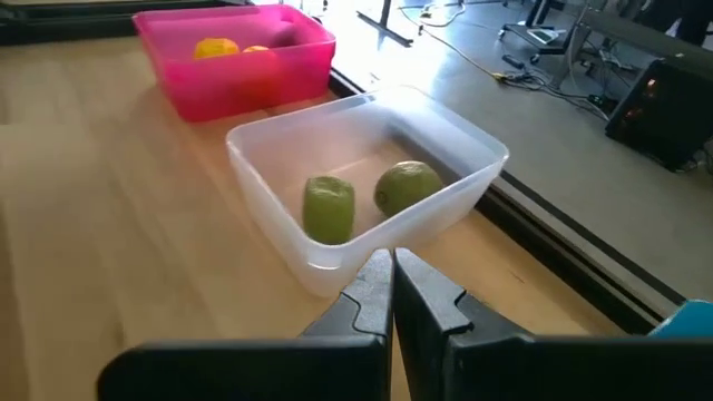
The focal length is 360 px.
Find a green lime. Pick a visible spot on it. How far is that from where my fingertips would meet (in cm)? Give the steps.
Where the fingertips would meet: pixel (398, 263), depth: about 10.9 cm
Green lime: pixel (328, 202), depth: about 25.1 cm
Ahead = object depth - fingertip depth = 25.1 - 10.9 = 14.2 cm
Right of the fingertips: about -3.5 cm
Down from the fingertips: about -1.8 cm
Distance = sqrt(ahead^2 + right^2 + down^2) = sqrt(14.2^2 + (-3.5)^2 + (-1.8)^2) = 14.7 cm
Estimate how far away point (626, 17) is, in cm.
250.3
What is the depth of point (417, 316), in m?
0.077
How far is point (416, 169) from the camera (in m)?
0.282
